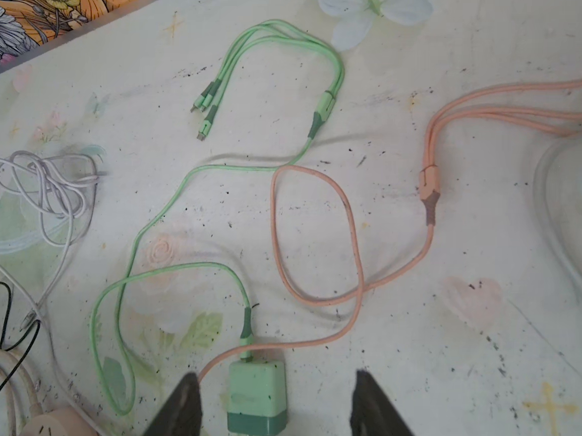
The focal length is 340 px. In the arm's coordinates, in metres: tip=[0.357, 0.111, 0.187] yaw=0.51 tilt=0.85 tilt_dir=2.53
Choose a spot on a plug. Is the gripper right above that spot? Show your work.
Plug: pixel (256, 377)
Where the gripper would land: (380, 334)
Error right in the image ≈ -0.088 m
Error up in the image ≈ -0.029 m
Image right, in the arm's axes = (cos(yaw), sin(yaw)) = (cos(0.51), sin(0.51)) = (0.873, 0.488)
Image up, in the arm's axes = (-sin(yaw), cos(yaw)) = (-0.488, 0.873)
Move = error right × image right + error up × image up = -0.088 × (0.873, 0.488) + (-0.029) × (-0.488, 0.873) = (-0.063, -0.068) m
Goal = tip + move = (0.357, 0.111) + (-0.063, -0.068) = (0.294, 0.043) m
Distance to move = √((-0.063)² + (-0.068)²) = 0.093 m
Lined up (within 0.02 m)? 0.093 ≥ 0.02, so no
